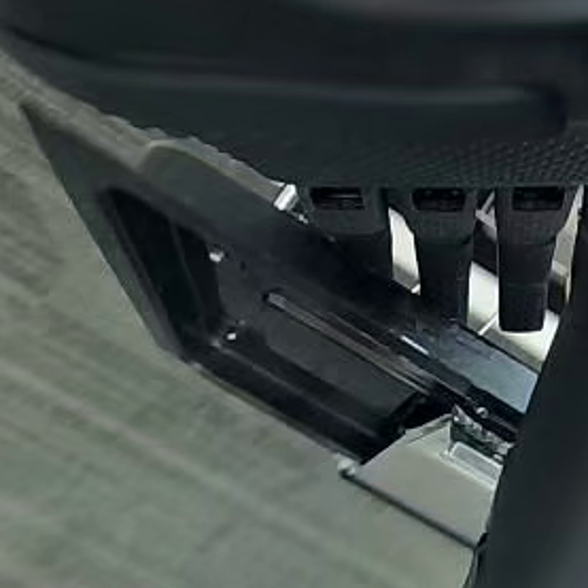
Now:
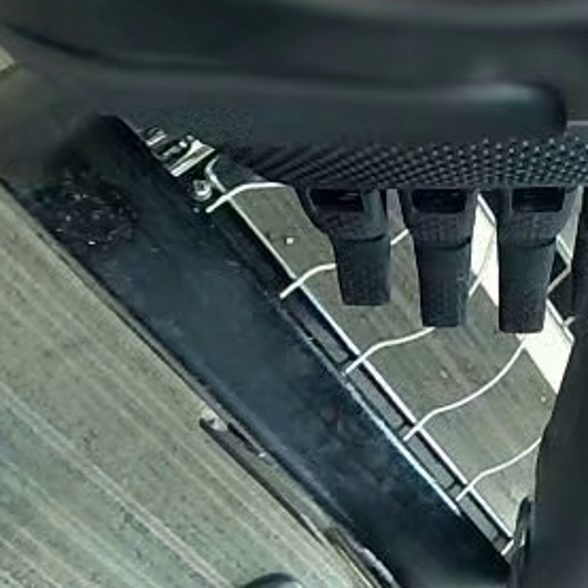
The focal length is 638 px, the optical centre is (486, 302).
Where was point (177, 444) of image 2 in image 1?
out of view
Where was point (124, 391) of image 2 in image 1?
[271, 557]
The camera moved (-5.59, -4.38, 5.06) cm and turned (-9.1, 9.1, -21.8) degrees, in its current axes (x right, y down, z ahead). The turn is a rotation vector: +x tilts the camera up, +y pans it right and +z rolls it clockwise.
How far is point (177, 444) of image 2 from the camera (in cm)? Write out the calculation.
Match in image 1: out of view, so can't triangulate
Estimated depth ≈ 65.8 cm
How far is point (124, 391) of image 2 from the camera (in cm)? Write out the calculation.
Match in image 1: (271, 557)
Lens distortion: small
With the camera's turn undone = (271, 557) rotated by (9.1, -9.1, 21.8) degrees = (98, 344)
Shift in y = 344 - 391 = -47 px
Pixels from centre = 344 - 302 = 42 px
Depth = (focal length × move down - pixels from centre × move ahead) / shift = (638 × (-4.38) - 42 × 5.06) / (-47) = (-2794.44 - 212.52) / (-47) = -3006.96 / (-47) = 64.0 cm
